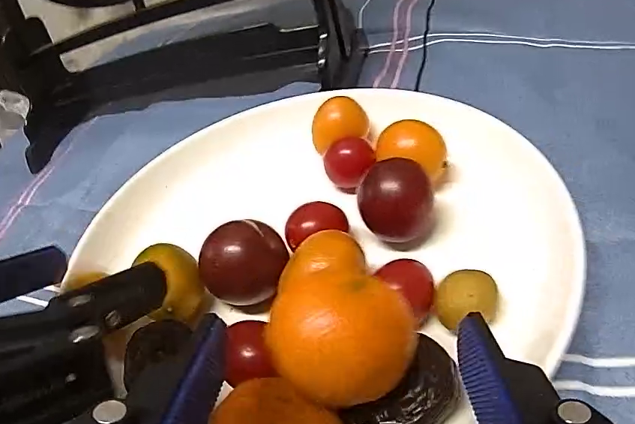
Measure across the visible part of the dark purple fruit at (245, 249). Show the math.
True span ~ 3.9 cm
Opposite edges: (225, 301), (257, 221)
Span in the image = sqrt((257 - 225)**2 + (301 - 221)**2) = 86 px
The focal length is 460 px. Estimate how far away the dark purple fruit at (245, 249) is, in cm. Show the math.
Depth = focal length * true span / span in the image = 460 * 3.9 / 86 = 20.9 cm
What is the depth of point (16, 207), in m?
0.356
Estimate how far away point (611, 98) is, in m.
0.286
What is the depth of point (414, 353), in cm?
15.2
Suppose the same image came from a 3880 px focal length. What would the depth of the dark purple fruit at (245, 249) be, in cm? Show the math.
Depth = focal length * true span / span in the image = 3880 * 3.9 / 86 = 176.0 cm
